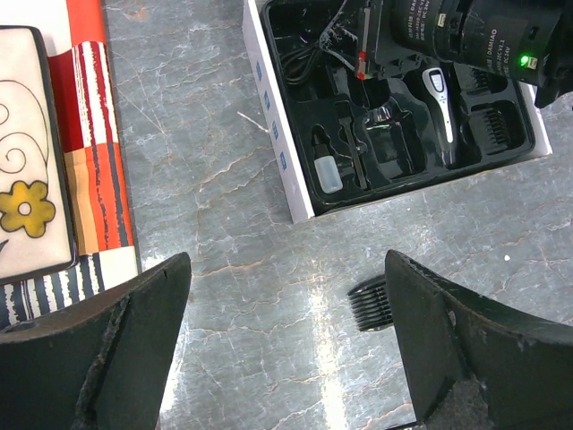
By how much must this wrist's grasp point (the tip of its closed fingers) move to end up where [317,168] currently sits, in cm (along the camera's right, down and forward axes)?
(2.4, -6.0, 15.8)

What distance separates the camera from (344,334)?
350mm

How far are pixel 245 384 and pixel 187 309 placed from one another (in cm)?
8.8

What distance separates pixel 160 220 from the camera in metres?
0.322

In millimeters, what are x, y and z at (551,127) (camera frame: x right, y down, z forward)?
(329, -112, 439)

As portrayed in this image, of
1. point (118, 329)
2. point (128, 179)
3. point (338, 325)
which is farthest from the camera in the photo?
point (338, 325)

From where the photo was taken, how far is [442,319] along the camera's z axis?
9.3 cm

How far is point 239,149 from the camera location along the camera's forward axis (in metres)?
0.346

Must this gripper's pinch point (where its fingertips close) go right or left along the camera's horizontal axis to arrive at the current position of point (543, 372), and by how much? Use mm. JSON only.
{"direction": "right", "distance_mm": 43}

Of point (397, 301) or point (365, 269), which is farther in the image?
point (365, 269)

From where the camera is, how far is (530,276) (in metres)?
0.408

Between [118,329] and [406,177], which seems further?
[406,177]

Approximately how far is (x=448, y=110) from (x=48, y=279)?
0.398 meters

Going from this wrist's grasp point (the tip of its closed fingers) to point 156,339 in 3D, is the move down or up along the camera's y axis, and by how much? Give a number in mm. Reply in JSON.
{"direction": "down", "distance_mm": 20}

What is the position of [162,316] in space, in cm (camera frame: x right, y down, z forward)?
(-4.3, 3.3, 11.5)

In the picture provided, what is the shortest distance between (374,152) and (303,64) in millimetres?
112

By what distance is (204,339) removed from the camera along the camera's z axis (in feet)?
1.048

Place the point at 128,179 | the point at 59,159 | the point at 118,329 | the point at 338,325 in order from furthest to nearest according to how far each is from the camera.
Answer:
the point at 338,325
the point at 128,179
the point at 59,159
the point at 118,329

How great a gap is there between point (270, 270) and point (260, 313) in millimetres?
42

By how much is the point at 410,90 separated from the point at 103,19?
0.989ft

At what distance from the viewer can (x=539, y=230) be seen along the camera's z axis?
0.418 meters

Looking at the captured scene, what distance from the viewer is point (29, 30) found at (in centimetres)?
29.4

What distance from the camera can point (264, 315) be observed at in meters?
0.334

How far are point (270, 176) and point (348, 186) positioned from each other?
8.2 cm

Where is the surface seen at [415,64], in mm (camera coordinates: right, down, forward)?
(103, -125, 289)

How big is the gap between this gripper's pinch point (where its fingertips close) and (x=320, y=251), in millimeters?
207
